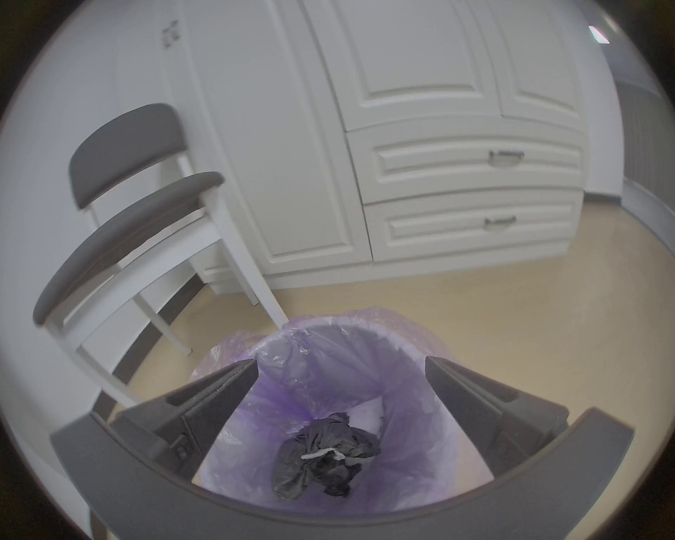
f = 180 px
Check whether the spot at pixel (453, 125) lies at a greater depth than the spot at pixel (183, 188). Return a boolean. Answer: True
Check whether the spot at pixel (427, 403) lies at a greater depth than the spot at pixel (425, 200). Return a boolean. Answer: False
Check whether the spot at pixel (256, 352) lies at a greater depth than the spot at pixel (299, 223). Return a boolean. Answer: False
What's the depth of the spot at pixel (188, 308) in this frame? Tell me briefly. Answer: Estimated at 79.3 centimeters.
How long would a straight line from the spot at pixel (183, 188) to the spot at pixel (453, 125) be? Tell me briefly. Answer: That's roughly 52.7 centimeters.
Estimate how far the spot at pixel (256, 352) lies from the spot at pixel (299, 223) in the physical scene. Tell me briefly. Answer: It comes to 40.9 centimeters.
